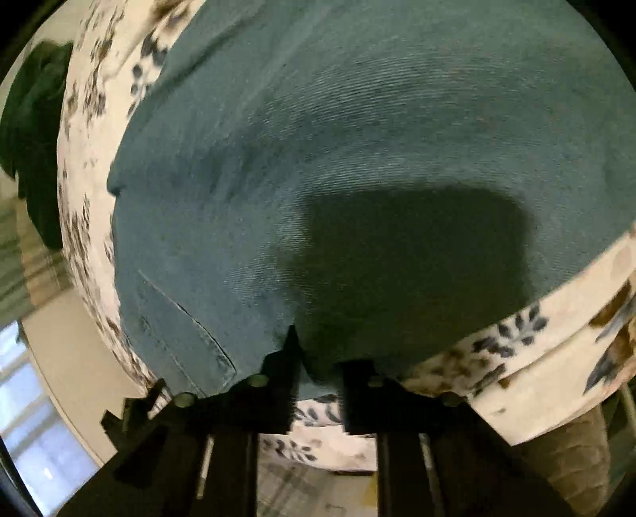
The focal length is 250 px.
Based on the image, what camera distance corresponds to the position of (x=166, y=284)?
0.159 m

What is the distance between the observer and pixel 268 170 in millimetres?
92

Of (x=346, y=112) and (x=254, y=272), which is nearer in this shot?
(x=346, y=112)

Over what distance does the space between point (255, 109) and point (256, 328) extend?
10.6 cm

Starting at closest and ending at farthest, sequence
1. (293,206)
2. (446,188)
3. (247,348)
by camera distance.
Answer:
(446,188), (293,206), (247,348)

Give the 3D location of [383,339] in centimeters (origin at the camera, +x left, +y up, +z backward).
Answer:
(-2.6, -2.7, -8.9)

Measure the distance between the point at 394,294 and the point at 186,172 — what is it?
12.4 cm

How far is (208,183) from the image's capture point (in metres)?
0.112

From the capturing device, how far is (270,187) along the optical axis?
0.309 feet

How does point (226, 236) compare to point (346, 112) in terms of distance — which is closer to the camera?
point (346, 112)

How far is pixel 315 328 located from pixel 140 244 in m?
0.160

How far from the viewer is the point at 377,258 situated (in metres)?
0.081

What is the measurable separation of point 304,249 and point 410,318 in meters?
0.047

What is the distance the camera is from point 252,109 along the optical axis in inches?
3.35

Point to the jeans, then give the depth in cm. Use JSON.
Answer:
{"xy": [357, 139], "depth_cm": 7.2}

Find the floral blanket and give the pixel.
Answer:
(557, 318)

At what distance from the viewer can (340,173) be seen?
78 mm

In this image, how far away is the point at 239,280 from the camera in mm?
120

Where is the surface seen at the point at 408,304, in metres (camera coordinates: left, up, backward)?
(-0.033, -0.013, -0.082)
